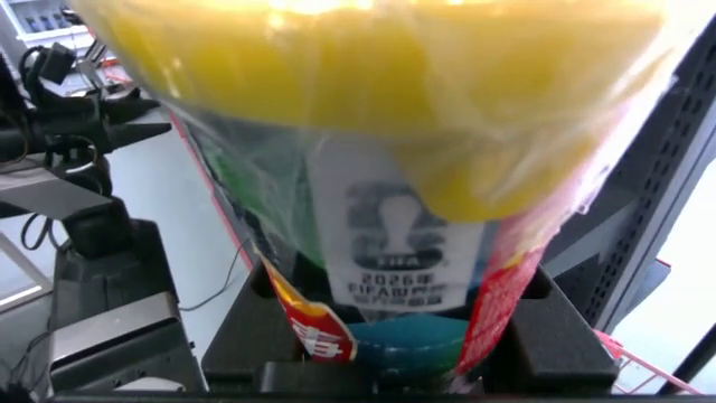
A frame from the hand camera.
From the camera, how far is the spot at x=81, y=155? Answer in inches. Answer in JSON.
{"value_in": 19.0}

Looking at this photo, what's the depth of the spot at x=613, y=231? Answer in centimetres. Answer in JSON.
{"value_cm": 50.0}

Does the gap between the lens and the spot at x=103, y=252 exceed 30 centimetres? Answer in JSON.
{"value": true}

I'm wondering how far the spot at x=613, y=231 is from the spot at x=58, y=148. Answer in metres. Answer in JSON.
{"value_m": 0.747}

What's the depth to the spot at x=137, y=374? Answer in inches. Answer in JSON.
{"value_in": 16.9}

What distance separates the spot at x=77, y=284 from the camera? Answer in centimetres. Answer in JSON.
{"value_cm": 50.6}

